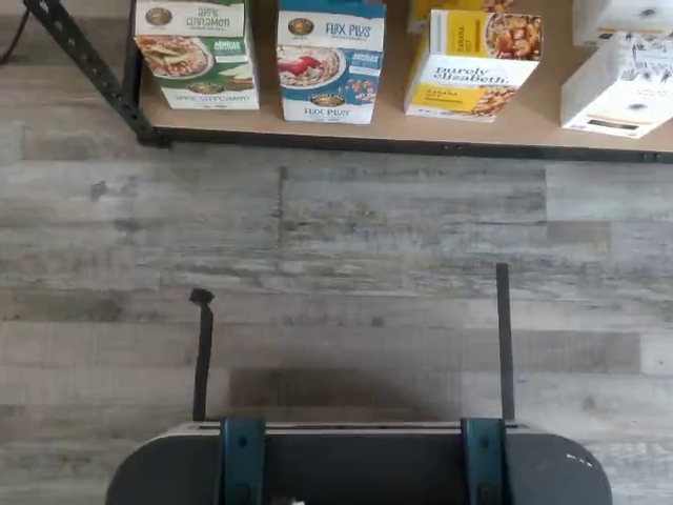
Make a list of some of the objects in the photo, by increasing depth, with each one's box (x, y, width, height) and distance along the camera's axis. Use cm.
blue cereal box: [277, 0, 109, 124]; 73.7 cm
green oatmeal box: [135, 0, 124, 109]; 75.0 cm
yellow and white granola box: [405, 9, 138, 113]; 75.9 cm
white box: [560, 34, 113, 105]; 79.9 cm

